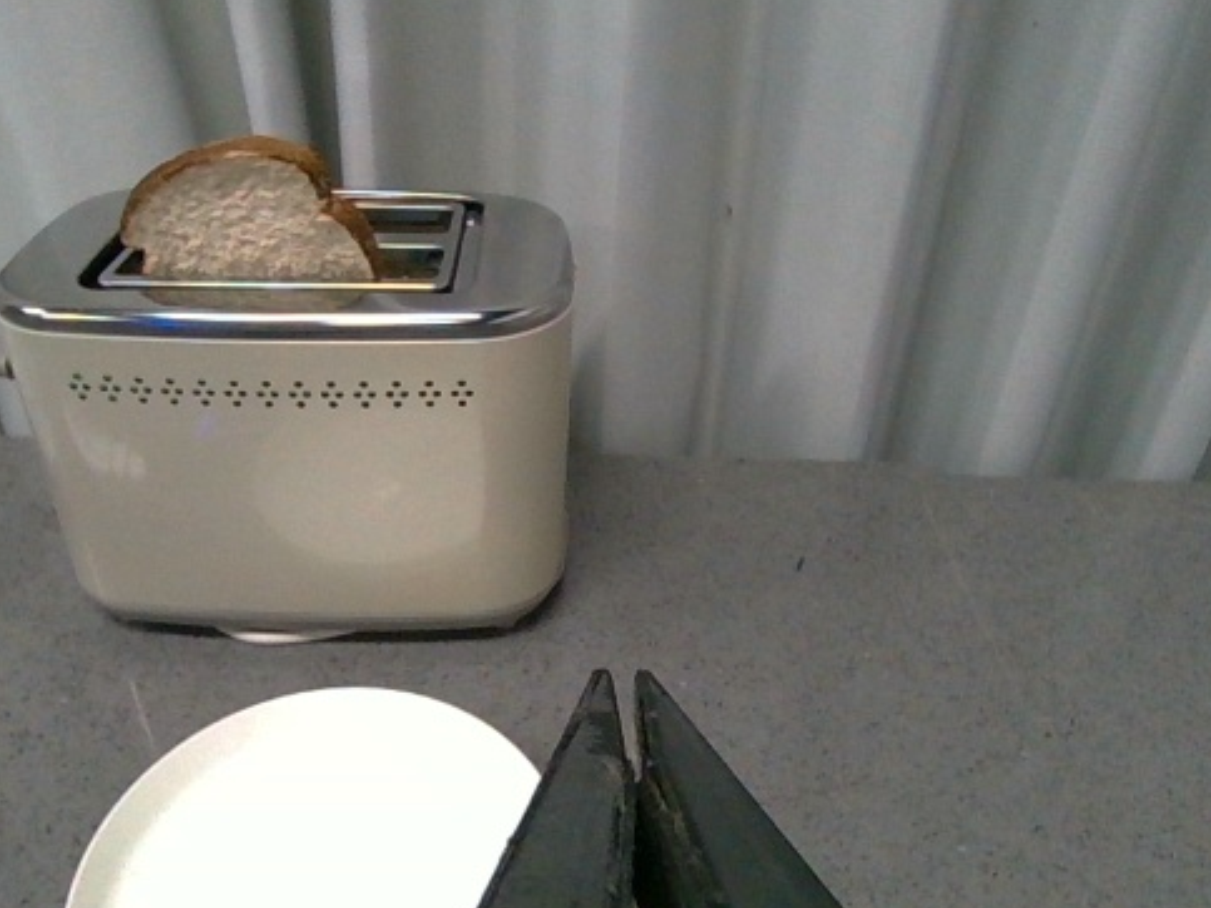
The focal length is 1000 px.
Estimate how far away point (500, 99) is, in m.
0.591
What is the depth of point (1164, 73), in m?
0.517
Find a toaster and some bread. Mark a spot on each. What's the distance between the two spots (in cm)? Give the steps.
Toaster: pixel (287, 460), depth ≈ 43.8 cm
Bread: pixel (236, 209), depth ≈ 41.0 cm
Difference across the image ≈ 10.4 cm
Depth difference = 43.8 − 41.0 = 2.8 cm
Distance = √(difference across the image² + depth difference²) = √(10.4² + 2.8²) = 10.8 cm
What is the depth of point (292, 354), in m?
0.408
